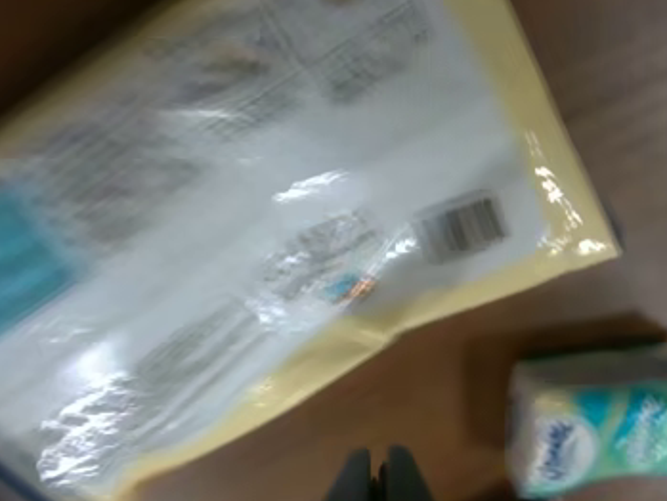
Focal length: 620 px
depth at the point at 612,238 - 21.9cm.
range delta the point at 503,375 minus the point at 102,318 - 5.2cm.
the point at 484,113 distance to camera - 17.6cm.
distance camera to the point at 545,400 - 21.8cm.
